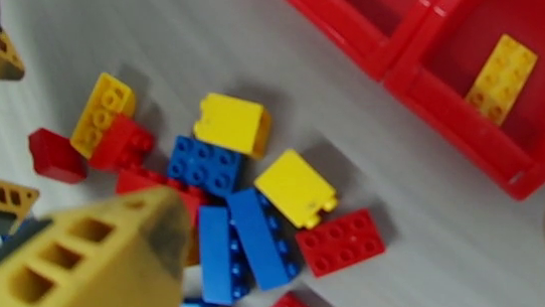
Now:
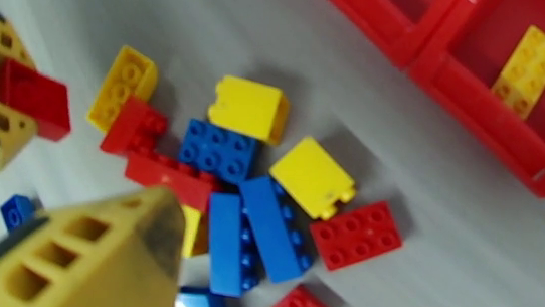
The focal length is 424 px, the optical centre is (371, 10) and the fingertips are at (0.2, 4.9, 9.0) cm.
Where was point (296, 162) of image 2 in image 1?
[279, 174]
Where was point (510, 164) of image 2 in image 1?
[486, 169]
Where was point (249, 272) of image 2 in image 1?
[239, 281]
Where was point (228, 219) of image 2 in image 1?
[217, 231]
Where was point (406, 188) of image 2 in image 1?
[386, 196]
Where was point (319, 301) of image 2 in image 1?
out of view
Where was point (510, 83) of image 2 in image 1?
[484, 91]
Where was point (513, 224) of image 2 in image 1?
[494, 228]
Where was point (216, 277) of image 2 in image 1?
[208, 287]
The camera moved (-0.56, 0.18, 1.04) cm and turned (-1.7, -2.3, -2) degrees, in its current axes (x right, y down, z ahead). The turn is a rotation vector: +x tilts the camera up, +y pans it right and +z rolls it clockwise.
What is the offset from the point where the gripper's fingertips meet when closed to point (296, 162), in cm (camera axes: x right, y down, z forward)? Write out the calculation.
In image 1: (279, 174)
Lens distortion: small
Corrected for the turn = (279, 174) rotated by (1.7, 2.3, 2) degrees = (292, 156)
Shift in y = 156 - 162 = -6 px, too small to triangulate
Depth by eye ≈ 23.0 cm
Right of the camera ≈ -4.4 cm
Down from the camera ≈ 8.7 cm
From the fingertips = (right, down, depth) - fingertips = (-4.4, 8.7, 23.0) - (0.2, 4.9, 9.0) = (-4.6, 3.8, 14.0) cm
Would closing now pinch that exact spot? no
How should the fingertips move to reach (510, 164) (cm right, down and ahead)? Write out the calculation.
In image 1: (486, 169)
Lens distortion: too large to triangulate
Depth by eye ≈ 23.0 cm
Right of the camera ≈ 8.3 cm
Down from the camera ≈ 9.2 cm
From the fingertips = (right, down, depth) - fingertips = (8.3, 9.2, 23.0) - (0.2, 4.9, 9.0) = (8.1, 4.3, 14.0) cm
Would closing now pinch that exact spot? no
